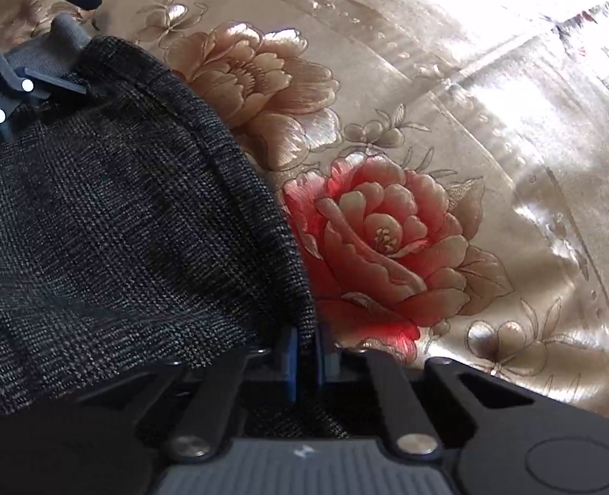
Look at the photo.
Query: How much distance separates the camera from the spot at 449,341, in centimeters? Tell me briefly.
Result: Its depth is about 14.9cm.
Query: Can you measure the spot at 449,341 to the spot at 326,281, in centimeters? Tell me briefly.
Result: It's about 5.7cm.
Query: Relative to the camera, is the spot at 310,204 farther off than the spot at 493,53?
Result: No
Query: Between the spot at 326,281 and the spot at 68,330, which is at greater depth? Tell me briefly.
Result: The spot at 326,281.
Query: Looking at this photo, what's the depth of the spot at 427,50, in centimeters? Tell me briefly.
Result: The depth is 20.8cm.
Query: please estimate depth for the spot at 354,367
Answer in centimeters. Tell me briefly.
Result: The spot at 354,367 sits about 9.5cm away.
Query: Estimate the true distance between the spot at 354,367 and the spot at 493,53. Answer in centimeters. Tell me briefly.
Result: About 22.8cm apart.
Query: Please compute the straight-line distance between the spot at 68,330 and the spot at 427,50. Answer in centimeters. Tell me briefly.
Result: Roughly 23.8cm.
